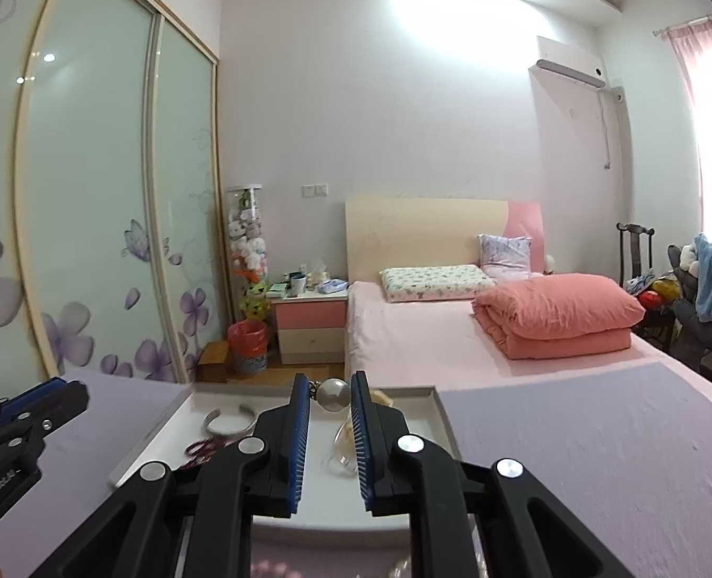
The scene depth at point (216, 186) is 6.8 ft.
Comparing how far point (125, 58) and the shallow white tray at (438, 414) are from the camera, the nearer is the shallow white tray at (438, 414).
The large pearl ornament at (335, 395) lies at roughly 0.4 ft from the camera.
The camera sees point (418, 250) at a depth of 7.1 ft.
Along the camera's viewing axis, point (330, 202) is 7.1 ft out.
